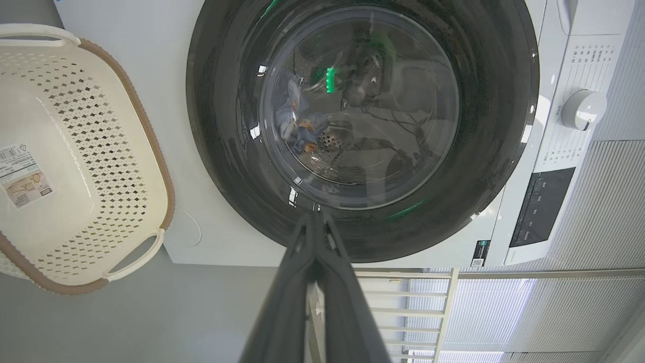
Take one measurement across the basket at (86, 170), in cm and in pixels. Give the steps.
True size ≈ 29.5 cm
Endpoints: (86, 41), (86, 292)
Size in the image = 292 - 41 = 251 px
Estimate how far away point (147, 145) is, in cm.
37.4
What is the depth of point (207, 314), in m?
0.688
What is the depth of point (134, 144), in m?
0.371
